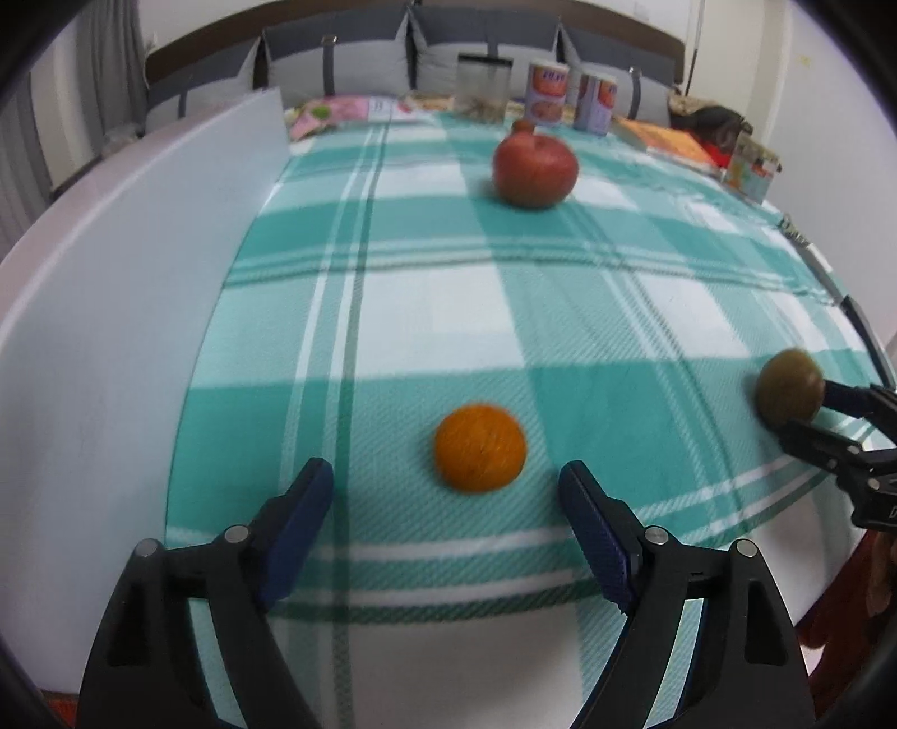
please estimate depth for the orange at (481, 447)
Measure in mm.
106
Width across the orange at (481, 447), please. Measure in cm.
3.2
